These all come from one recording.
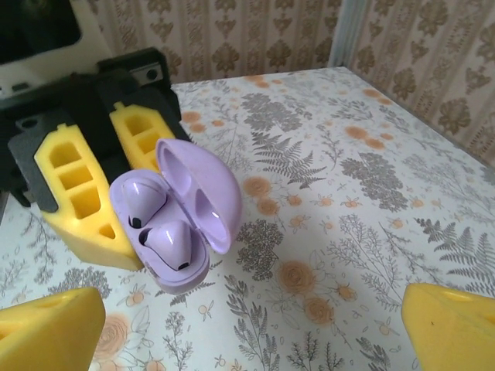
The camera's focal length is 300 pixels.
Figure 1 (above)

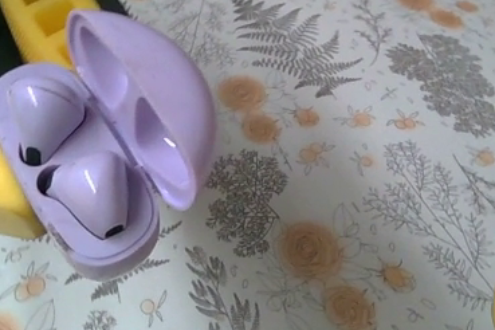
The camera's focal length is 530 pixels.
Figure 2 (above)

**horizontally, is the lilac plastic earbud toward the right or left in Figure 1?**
left

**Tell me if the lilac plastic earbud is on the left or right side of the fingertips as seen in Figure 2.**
left

